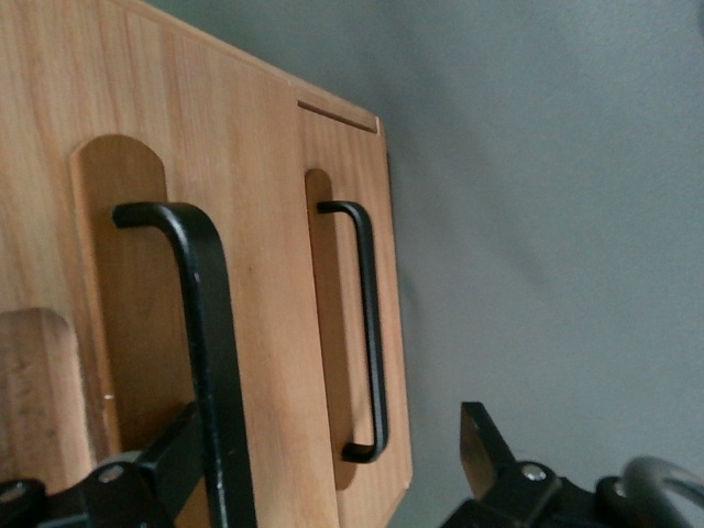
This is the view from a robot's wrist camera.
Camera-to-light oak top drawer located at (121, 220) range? 13 centimetres.
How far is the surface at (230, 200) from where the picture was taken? 19 centimetres.
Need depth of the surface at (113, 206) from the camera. 14 centimetres.
